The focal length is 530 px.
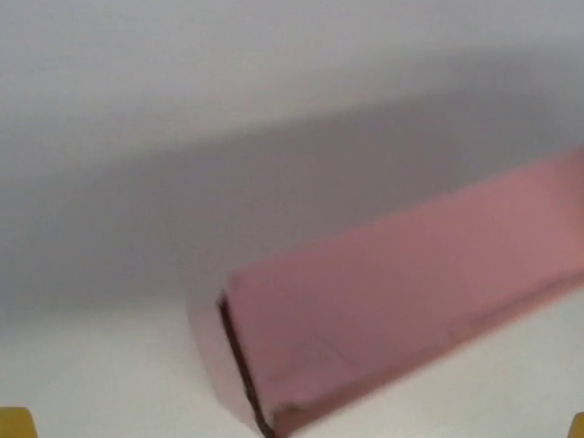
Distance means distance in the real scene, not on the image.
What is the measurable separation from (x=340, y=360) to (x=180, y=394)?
0.108 meters

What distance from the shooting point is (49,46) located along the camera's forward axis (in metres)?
0.237

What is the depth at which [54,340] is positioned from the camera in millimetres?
212

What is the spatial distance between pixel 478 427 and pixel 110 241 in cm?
19.4

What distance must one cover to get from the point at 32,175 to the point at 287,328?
146 mm

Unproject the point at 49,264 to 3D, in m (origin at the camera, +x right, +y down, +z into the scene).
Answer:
(-0.101, 0.019, 0.218)

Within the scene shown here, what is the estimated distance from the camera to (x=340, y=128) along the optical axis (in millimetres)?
266

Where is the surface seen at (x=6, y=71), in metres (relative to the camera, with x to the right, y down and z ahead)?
(-0.125, -0.064, 0.230)

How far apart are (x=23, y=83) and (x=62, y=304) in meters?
0.098

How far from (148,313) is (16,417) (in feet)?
0.451

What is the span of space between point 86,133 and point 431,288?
16.5 cm

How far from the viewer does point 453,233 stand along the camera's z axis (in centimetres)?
15.6

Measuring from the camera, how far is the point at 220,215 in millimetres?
241

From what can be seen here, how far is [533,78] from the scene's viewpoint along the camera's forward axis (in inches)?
11.98

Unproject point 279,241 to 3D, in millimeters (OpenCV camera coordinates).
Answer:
(-6, 11, 245)

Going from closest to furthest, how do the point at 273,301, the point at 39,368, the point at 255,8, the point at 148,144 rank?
the point at 273,301, the point at 39,368, the point at 148,144, the point at 255,8

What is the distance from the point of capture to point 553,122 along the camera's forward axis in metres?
0.301

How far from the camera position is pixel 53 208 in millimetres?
223

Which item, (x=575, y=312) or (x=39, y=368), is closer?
(x=39, y=368)

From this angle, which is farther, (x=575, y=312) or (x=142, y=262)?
(x=575, y=312)

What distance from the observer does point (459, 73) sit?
0.292 metres

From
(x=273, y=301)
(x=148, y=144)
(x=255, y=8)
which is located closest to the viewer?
(x=273, y=301)

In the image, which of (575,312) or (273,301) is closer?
(273,301)
